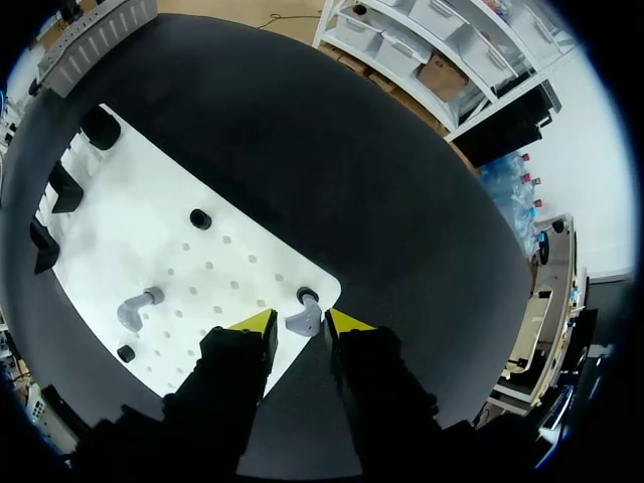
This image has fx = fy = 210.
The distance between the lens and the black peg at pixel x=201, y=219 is 0.114 m.
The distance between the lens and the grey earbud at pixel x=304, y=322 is 0.092 m.
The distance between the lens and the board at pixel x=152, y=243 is 0.113 m.
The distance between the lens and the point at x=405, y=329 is 0.147 m.
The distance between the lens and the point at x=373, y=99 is 0.170 m.
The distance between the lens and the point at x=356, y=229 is 0.148 m.
